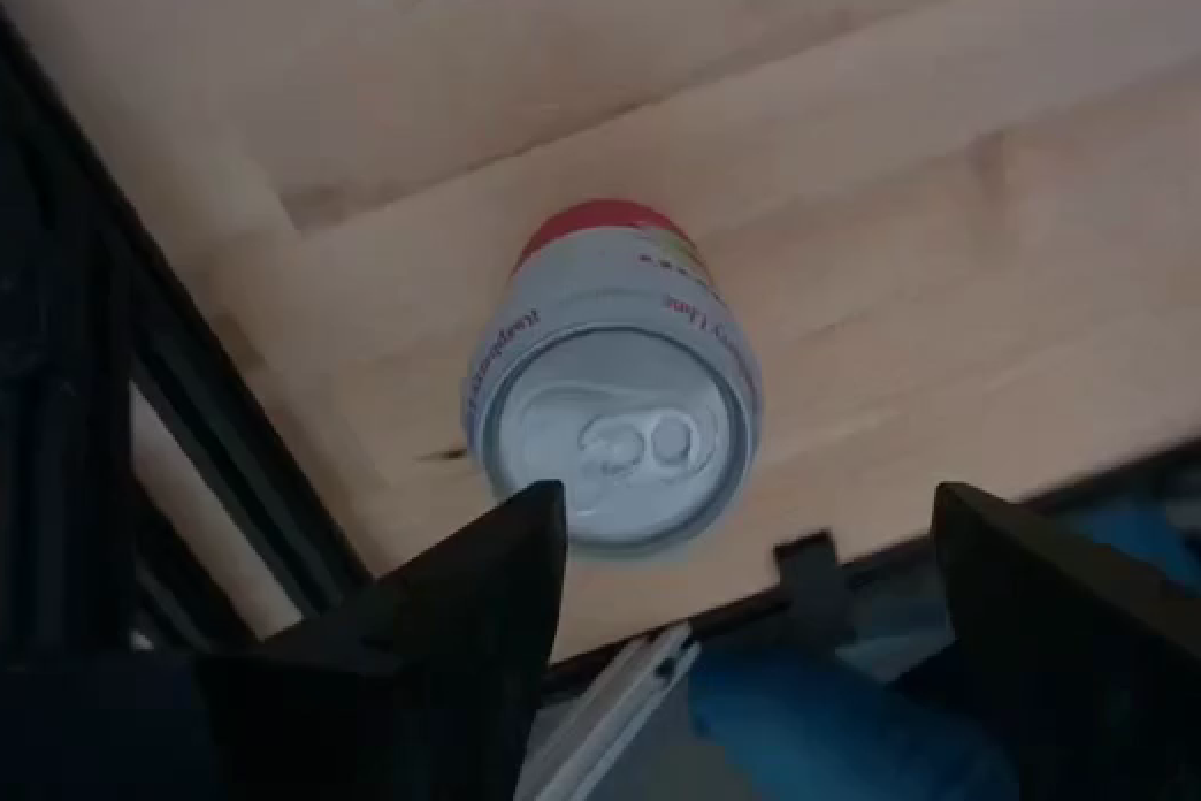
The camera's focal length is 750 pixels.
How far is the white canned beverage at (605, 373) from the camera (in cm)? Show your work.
Actual size ≈ 5.8 cm
Endpoints: (493, 320), (756, 446)
Size in pixels = √((756 − 493)² + (446 − 320)²) = 292 px
Distance = focal length × actual size ÷ size in pixels = 750 × 5.8 ÷ 292 = 14.9 cm
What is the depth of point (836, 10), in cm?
22.9
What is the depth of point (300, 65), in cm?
21.9
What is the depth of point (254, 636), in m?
0.286
